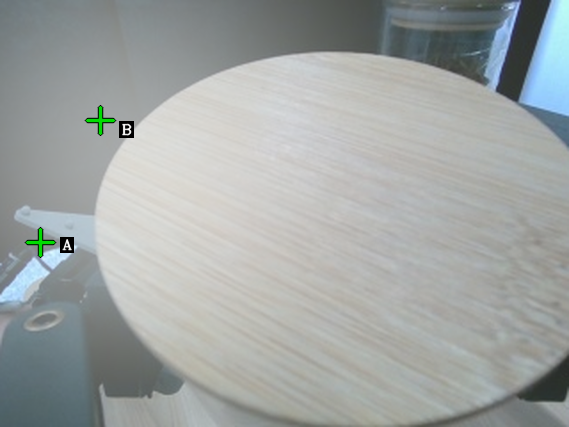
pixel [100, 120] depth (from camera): 1081 millimetres.
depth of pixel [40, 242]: 312 millimetres.
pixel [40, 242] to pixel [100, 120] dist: 880 millimetres.
